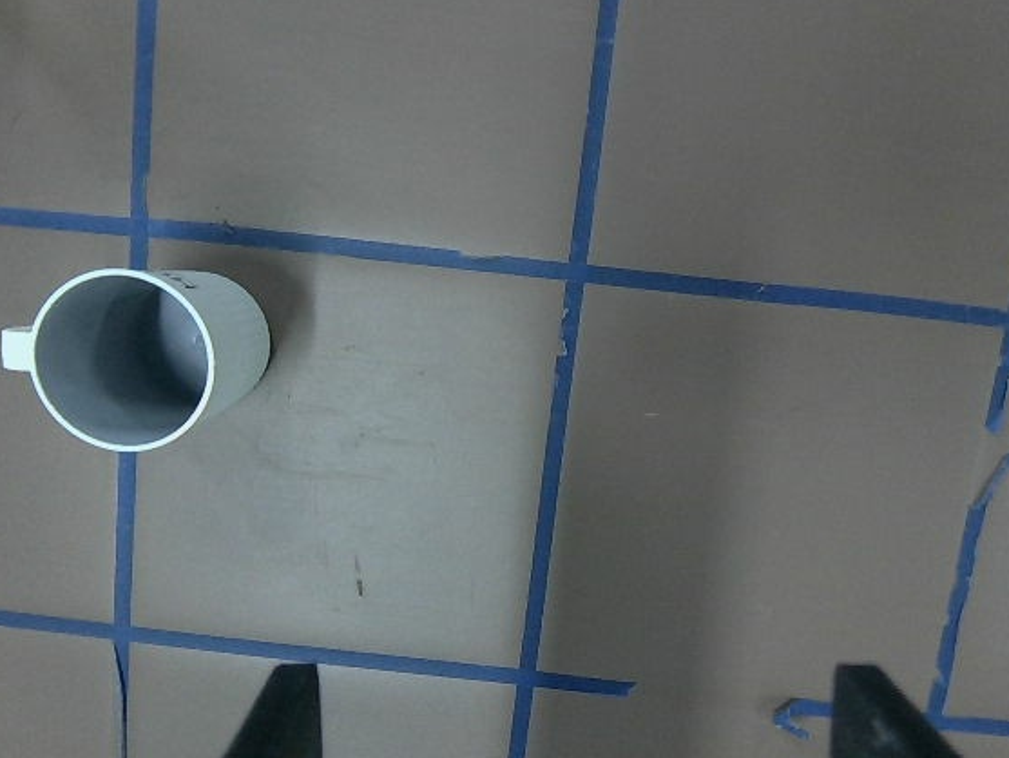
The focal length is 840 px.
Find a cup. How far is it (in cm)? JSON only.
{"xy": [134, 354], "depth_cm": 46.1}
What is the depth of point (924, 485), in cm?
47.3
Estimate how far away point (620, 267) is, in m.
0.458
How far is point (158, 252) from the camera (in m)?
0.464
